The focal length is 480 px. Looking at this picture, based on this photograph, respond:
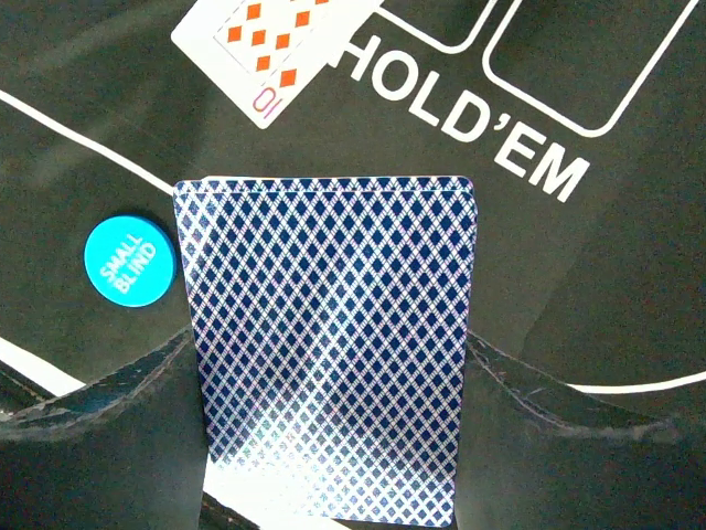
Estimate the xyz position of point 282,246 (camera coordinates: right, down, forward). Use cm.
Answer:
(-1.5, -0.4, 10.2)

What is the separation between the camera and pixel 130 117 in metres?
0.238

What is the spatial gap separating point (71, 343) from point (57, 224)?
70 mm

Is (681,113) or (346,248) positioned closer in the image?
(346,248)

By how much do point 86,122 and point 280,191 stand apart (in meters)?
0.196

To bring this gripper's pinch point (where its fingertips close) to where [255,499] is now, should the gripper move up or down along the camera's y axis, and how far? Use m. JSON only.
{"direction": "down", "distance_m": 0.042}

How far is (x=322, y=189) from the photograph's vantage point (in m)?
0.099

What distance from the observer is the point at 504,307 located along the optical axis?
0.255 meters

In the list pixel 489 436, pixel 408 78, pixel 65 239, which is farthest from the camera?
pixel 65 239

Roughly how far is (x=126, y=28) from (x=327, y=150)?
11.7 cm

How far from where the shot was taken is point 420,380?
4.25 inches

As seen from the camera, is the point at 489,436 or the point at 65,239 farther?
the point at 65,239

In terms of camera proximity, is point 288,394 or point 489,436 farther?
point 288,394

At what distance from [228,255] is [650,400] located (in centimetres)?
25.8

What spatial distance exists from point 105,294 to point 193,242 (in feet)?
0.601

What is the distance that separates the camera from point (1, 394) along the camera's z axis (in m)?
0.279

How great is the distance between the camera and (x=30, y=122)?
0.240 meters

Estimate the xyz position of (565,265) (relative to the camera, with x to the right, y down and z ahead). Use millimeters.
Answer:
(108, 0, 249)

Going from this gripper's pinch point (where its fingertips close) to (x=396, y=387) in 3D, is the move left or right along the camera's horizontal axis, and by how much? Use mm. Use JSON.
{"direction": "right", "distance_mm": 19}

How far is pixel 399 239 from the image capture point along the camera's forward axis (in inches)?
3.94

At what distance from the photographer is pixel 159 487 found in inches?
3.45

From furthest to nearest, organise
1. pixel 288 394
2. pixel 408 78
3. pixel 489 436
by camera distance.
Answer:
pixel 408 78
pixel 288 394
pixel 489 436

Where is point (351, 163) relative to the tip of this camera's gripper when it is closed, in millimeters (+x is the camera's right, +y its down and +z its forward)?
(8, -69, 91)

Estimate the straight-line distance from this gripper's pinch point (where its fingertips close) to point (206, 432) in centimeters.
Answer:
4.8

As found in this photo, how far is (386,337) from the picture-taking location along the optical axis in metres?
0.106

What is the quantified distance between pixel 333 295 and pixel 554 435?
2.08 inches

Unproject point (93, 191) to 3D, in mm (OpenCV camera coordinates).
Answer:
(-140, -40, 247)
